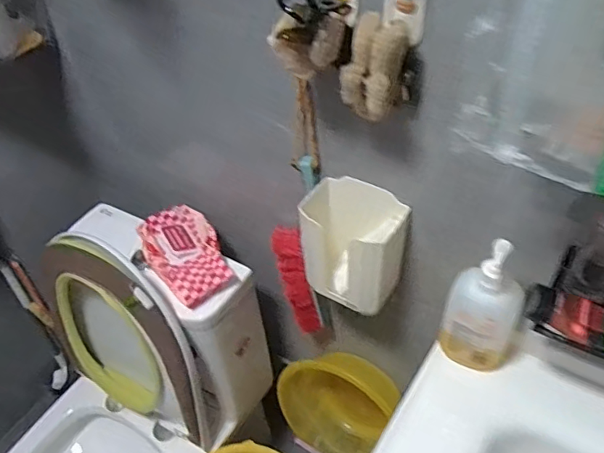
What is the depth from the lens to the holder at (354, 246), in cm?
76.5
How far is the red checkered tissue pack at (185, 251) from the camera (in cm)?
92.3
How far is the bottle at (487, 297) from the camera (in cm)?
65.8
